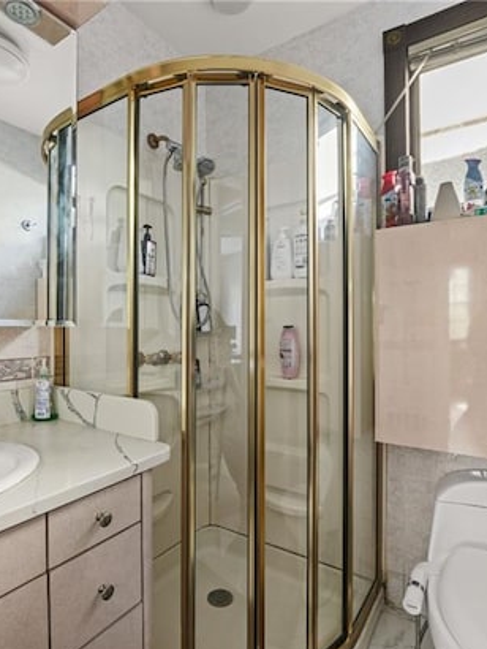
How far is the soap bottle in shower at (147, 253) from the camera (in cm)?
131.7
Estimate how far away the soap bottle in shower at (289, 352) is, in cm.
136.1
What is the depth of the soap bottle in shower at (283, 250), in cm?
133.5
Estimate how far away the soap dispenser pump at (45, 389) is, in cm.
140.2
